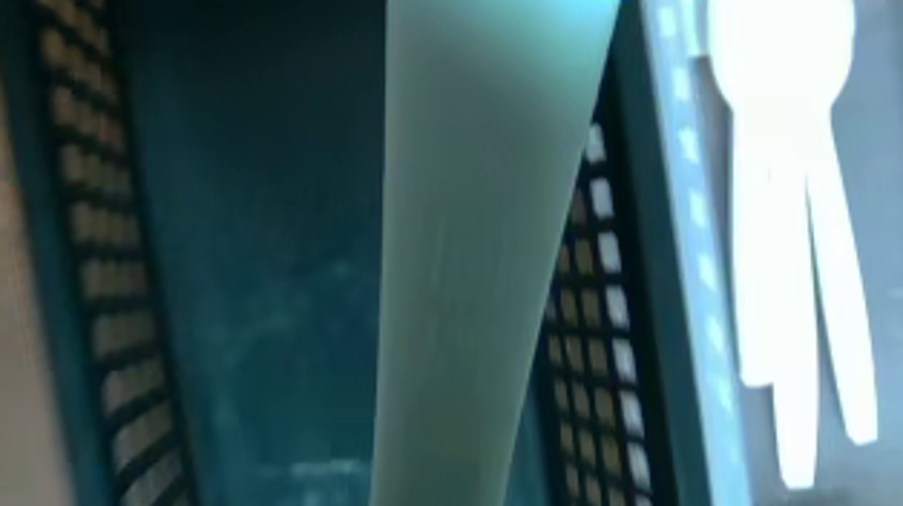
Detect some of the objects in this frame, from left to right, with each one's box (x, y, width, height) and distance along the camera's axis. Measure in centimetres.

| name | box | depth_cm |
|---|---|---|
| white utensil handle | [730, 112, 52, 276] | 27.5 |
| white utensil handle | [771, 152, 49, 337] | 28.2 |
| white utensil handle | [808, 124, 69, 322] | 28.2 |

